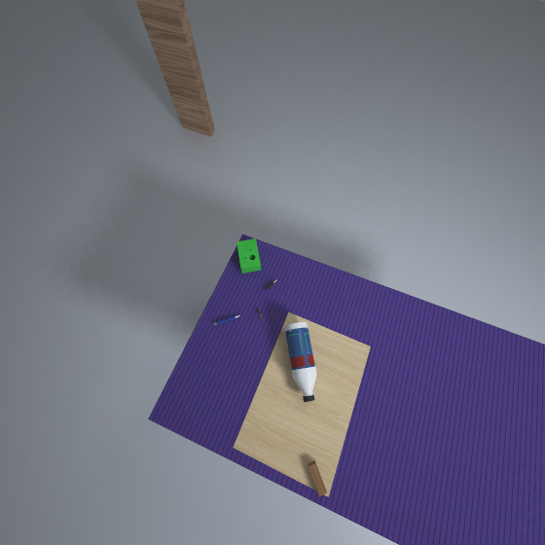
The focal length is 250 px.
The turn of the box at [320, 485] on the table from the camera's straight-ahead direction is 21°.
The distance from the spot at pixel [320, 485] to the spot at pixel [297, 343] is 34.0 cm.
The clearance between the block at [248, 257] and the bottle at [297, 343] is 20.6 cm.
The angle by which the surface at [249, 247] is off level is 0°.
